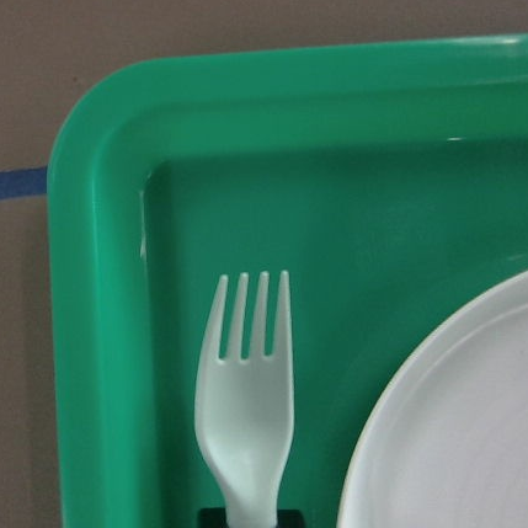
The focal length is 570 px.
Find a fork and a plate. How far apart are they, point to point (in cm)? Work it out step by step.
Fork: pixel (248, 394), depth ≈ 16.3 cm
Plate: pixel (506, 419), depth ≈ 18.1 cm
Difference in the image plane ≈ 8.4 cm
Depth difference = 18.1 - 16.3 = 1.8 cm
Total distance = sqrt(difference in the image plane^2 + depth difference^2) = sqrt(8.4^2 + 1.8^2) = 8.6 cm
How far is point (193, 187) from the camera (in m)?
0.196
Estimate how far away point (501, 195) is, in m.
0.193
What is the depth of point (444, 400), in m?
0.181
